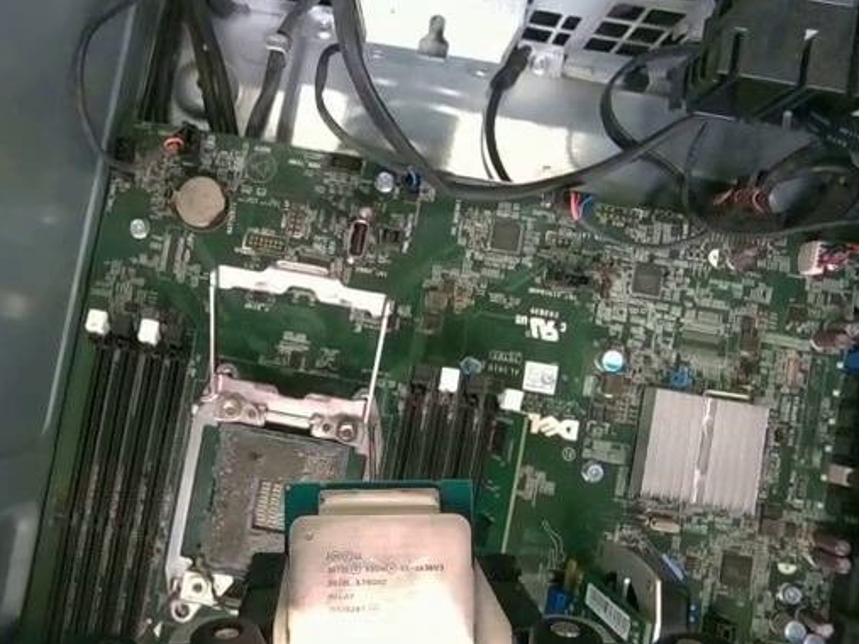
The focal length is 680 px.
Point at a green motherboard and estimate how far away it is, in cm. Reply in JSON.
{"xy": [282, 270], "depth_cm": 26.9}
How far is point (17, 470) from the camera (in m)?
0.245
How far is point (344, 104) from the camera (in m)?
0.286
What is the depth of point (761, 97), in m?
0.205
